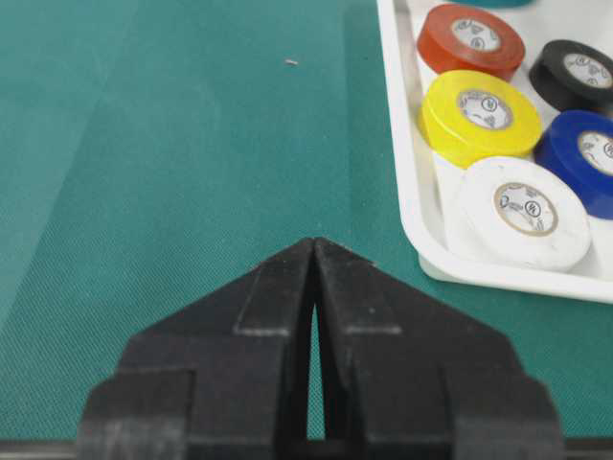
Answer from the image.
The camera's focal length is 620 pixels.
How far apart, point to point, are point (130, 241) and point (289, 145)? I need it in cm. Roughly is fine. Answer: Straight line: 9 cm.
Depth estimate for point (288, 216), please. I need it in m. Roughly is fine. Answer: Close to 0.26 m.
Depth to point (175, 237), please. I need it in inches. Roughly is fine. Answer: Approximately 10 in.
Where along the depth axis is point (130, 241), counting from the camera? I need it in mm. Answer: 241 mm from the camera.
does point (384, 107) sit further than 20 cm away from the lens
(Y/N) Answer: Y
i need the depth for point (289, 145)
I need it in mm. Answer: 288 mm or so.
